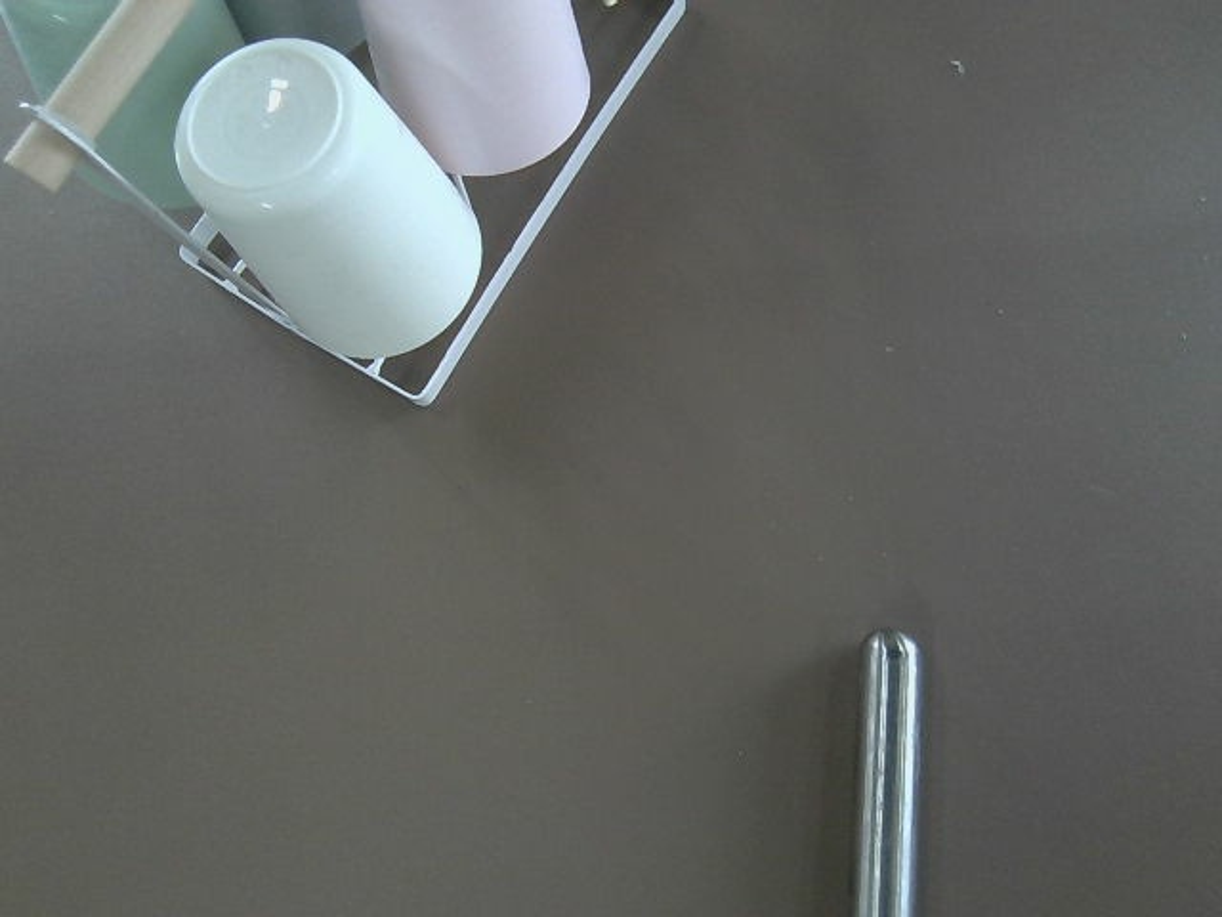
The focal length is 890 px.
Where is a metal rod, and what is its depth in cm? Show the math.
Position in the image: (888, 768)
Edge pixels: (860, 773), (917, 775)
Apparent size = sqrt((917 - 860)**2 + (775 - 773)**2) = 57 px
Physical size ~ 2.1 cm
Depth = focal length * physical size / apparent size = 890 * 2.1 / 57 = 32.8 cm
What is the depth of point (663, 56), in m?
0.412
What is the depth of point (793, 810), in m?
0.357
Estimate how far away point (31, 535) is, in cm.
39.0
